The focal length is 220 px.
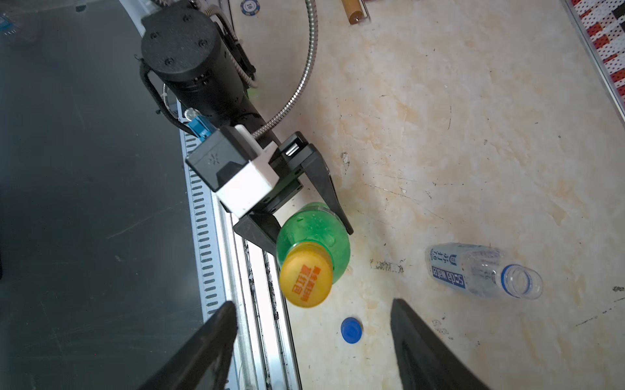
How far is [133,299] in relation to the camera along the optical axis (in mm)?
360

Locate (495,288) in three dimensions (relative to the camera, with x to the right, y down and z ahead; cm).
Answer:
(20.0, 10.0, 24.2)

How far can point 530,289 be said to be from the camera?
220 mm

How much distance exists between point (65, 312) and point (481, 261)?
24.40 inches

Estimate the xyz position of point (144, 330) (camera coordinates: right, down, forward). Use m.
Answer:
(-0.274, 0.209, 0.352)

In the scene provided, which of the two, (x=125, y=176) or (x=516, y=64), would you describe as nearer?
(x=125, y=176)

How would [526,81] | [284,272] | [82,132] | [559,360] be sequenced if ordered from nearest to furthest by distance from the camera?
1. [284,272]
2. [559,360]
3. [82,132]
4. [526,81]

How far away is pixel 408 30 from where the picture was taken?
0.46m

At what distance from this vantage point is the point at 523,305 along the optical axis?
36.5 centimetres

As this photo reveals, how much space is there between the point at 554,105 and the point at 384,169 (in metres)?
0.37

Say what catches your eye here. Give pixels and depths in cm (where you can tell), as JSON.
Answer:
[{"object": "clear bottle", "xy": [480, 273]}, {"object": "yellow cap", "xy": [306, 278], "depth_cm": 13.8}, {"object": "blue cap", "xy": [350, 330], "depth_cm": 34.5}]

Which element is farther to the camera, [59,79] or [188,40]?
[59,79]

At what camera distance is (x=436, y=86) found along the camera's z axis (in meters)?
0.44

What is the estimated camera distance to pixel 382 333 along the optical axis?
1.164ft

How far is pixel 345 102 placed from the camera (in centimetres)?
42.8

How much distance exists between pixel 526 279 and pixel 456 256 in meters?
0.07

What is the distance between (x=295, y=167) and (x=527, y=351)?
1.539 ft

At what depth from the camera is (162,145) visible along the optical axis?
0.41m
